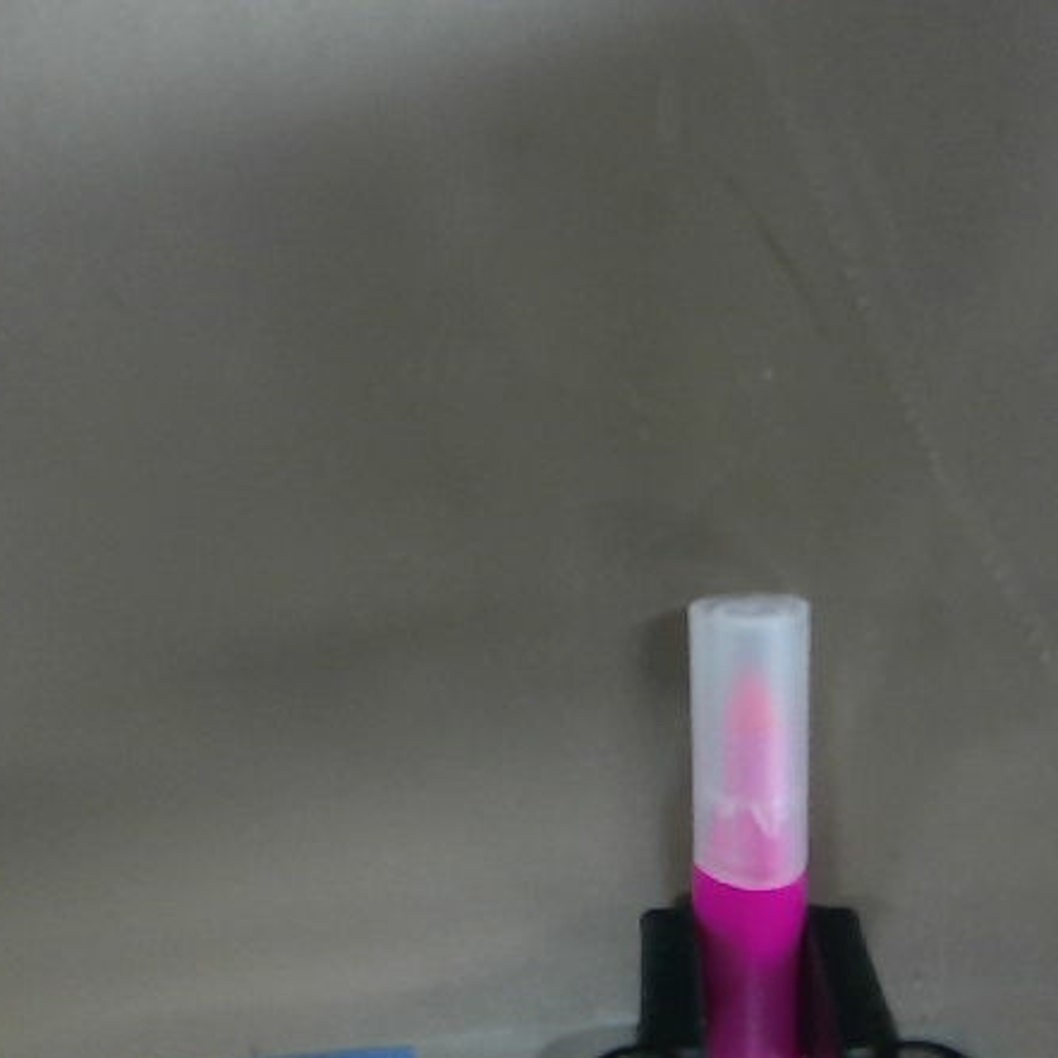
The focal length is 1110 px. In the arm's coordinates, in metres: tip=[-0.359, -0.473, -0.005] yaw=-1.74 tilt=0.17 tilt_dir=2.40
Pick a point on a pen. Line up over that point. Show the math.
Pen: pixel (748, 640)
Where the gripper would land: (748, 975)
Gap right in the picture: about 0.000 m
Gap up in the picture: about 0.055 m
Picture right, in the arm's axes = (cos(yaw), sin(yaw)) = (cos(-1.74), sin(-1.74)) = (-0.168, -0.986)
Picture up, in the arm's axes = (-sin(yaw), cos(yaw)) = (0.986, -0.168)
Move = gap right * picture right + gap up * picture up = 0.000 * (-0.168, -0.986) + 0.055 * (0.986, -0.168) = (0.054, -0.009) m
Goal = tip + move = (-0.359, -0.473) + (0.054, -0.009) = (-0.305, -0.482) m
Length of the move = sqrt(0.054^2 + (-0.009)^2) = 0.055 m
Lined up before moving (within 0.02 m)? 0.055 >= 0.02, so no
